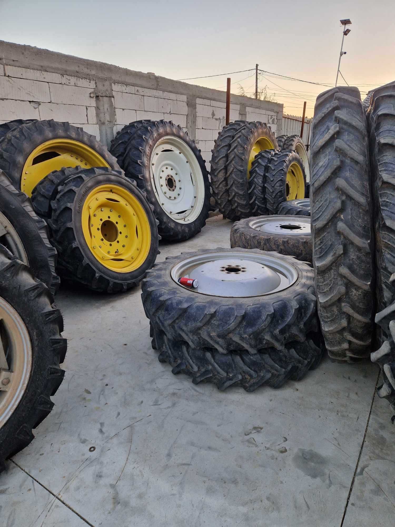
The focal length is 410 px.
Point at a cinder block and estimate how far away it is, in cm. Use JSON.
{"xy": [63, 112], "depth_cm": 482.8}
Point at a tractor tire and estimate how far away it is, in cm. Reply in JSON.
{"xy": [341, 223], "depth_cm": 224.6}
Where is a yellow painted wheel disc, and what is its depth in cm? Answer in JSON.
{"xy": [115, 227], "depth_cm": 393.3}
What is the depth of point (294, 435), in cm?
229.3
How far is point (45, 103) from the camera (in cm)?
462.4
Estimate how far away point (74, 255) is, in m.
3.458
